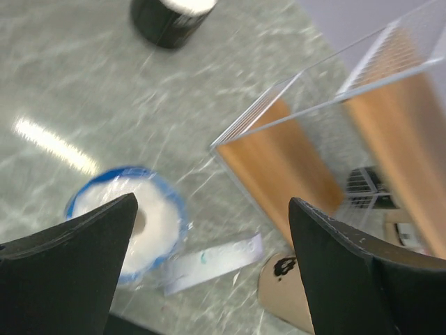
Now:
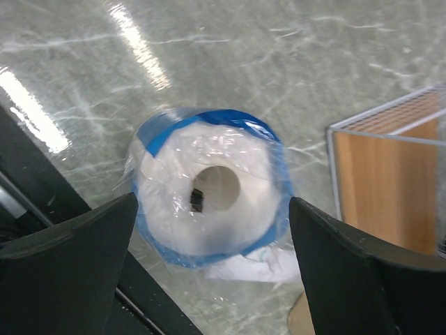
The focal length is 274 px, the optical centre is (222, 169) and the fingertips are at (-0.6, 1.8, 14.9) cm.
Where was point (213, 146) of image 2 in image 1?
[112, 195]
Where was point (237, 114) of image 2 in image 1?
[117, 169]
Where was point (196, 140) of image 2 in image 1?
[98, 196]
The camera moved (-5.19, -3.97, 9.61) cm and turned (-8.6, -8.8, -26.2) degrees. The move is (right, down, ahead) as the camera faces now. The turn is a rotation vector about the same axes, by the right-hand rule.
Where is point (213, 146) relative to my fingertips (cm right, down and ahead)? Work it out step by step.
Match in image 1: (112, 195)
Lens distortion: small
Without the rotation = (112, 195) rotated by (8.6, 8.8, 26.2) degrees = (165, 115)
Shift in x = 165 − 213 = -48 px
Pixels from centre = 165 − 222 = -57 px
Depth = (focal length × move right − pixels from centre × move ahead) ÷ shift = (274 × (-5.19) − (-57) × 9.61) ÷ (-48) = (-1422.06 − (-547.77)) ÷ (-48) = -874.29 ÷ (-48) = 18.2 cm
Right of the camera = (x − centre x) × depth ÷ focal length = (213 − 222) × 18.2 ÷ 274 = -0.6 cm
Down from the camera = (y − centre y) × depth ÷ focal length = (146 − 169) × 18.2 ÷ 274 = -1.5 cm
Offset = (right, down, depth) − fingertips = (-0.6, -1.5, 18.2) − (-0.6, 1.8, 14.9) = (0.0, -3.3, 3.3) cm
Between the fingers? no
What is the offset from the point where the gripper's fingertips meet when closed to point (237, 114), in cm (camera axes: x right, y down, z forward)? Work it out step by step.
Match in image 1: (117, 169)
Lens distortion: small
Without the rotation = (117, 169) rotated by (8.6, 8.8, 26.2) degrees = (179, 93)
Shift in x = 179 − 237 = -58 px
Pixels from centre = 179 − 222 = -43 px
Depth = (focal length × move right − pixels from centre × move ahead) ÷ shift = (274 × (-5.19) − (-43) × 9.61) ÷ (-58) = (-1422.06 − (-413.23)) ÷ (-58) = -1008.83 ÷ (-58) = 17.4 cm
Right of the camera = (x − centre x) × depth ÷ focal length = (237 − 222) × 17.4 ÷ 274 = 1.0 cm
Down from the camera = (y − centre y) × depth ÷ focal length = (114 − 169) × 17.4 ÷ 274 = -3.5 cm
Offset = (right, down, depth) − fingertips = (1.0, -3.5, 17.4) − (-0.6, 1.8, 14.9) = (1.6, -5.3, 2.5) cm
Between the fingers? no
